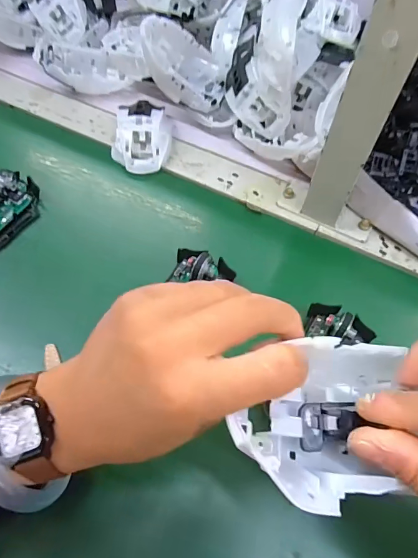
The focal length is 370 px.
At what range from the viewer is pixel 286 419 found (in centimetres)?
16.1

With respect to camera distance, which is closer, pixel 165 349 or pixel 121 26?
pixel 165 349

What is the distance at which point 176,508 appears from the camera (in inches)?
10.47

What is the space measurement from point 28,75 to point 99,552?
0.544m

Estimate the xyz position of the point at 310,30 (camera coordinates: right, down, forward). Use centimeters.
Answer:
(11.3, -27.7, 41.6)

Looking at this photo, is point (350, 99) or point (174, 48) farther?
point (174, 48)

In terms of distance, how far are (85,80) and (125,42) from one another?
7.4 centimetres

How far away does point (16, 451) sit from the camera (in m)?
0.161

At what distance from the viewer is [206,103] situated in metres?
0.425

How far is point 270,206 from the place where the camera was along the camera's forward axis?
0.391m

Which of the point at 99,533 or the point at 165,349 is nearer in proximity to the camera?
the point at 165,349

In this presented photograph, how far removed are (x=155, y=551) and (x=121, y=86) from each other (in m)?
0.498

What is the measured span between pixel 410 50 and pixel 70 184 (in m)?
0.312

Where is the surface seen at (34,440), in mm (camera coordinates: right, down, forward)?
(-76, 71, 163)

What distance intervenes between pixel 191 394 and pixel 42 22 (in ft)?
1.808

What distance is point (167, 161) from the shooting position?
1.366 feet

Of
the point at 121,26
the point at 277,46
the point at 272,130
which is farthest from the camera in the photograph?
the point at 121,26

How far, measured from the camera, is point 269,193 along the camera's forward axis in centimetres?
40.0

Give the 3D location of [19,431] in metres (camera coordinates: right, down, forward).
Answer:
(-0.083, 0.067, 0.163)

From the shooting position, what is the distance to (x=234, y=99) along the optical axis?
0.421 metres

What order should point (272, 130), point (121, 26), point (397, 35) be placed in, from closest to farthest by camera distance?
1. point (397, 35)
2. point (272, 130)
3. point (121, 26)

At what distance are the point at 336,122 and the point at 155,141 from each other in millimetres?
195

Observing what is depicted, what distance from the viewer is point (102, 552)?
0.237 meters
